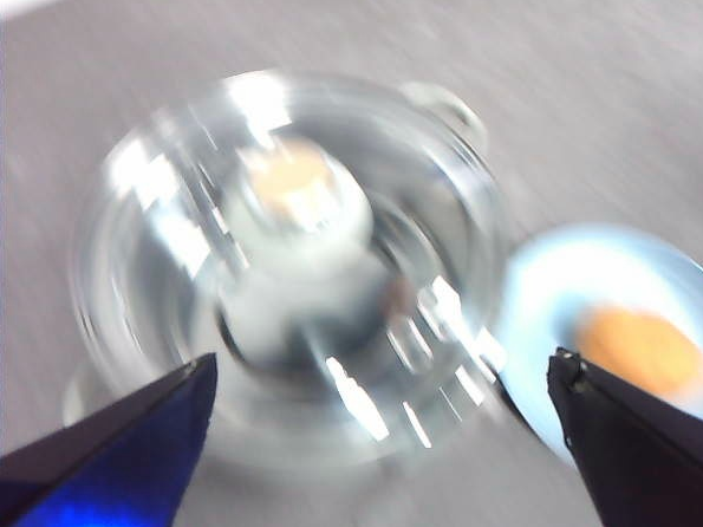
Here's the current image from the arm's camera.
Is the light-blue plate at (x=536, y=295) less than 520 millimetres from where the fingers end? Format: JSON
=> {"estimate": true}
Relative to my fingertips, how far to the side is the orange-brown potato in mm? Format: JSON Positive means right.
=> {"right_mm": 178}
If I'm looking through this camera, how far away is the orange-brown potato in mm? Format: JSON
=> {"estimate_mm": 369}
